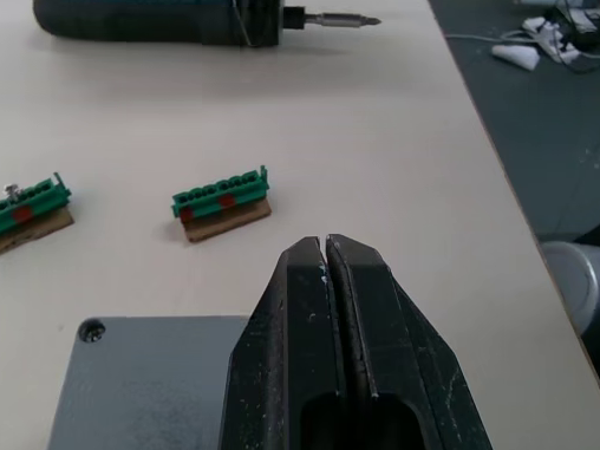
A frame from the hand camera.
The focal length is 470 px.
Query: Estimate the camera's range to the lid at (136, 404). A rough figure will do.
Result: 12 centimetres
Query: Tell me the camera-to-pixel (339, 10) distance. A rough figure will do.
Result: 34 centimetres
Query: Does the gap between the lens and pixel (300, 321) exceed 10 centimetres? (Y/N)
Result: N
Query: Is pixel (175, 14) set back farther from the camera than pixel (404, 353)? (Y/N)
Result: Y
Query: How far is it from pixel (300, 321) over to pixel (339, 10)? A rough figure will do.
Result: 32 centimetres
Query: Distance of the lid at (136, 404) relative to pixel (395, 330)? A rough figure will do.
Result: 8 centimetres
